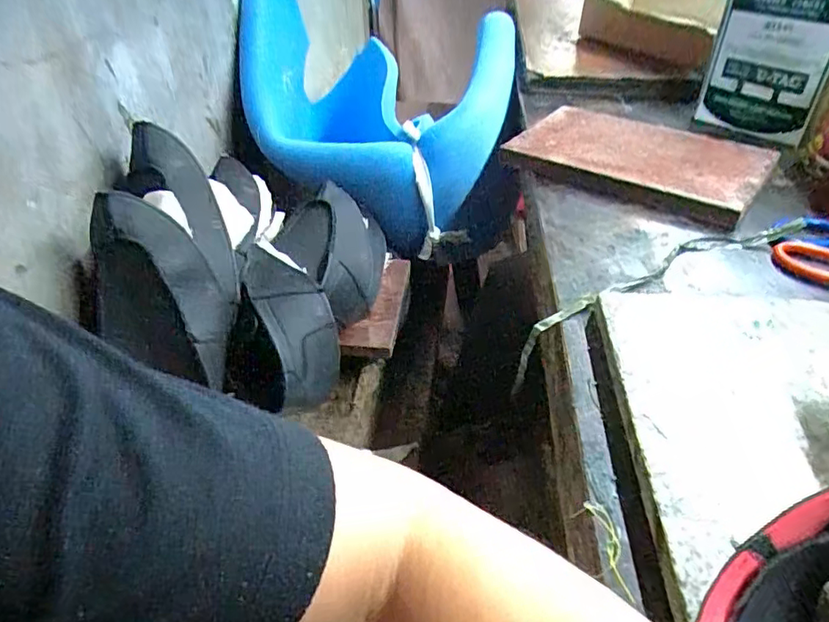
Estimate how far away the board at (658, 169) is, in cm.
69.3
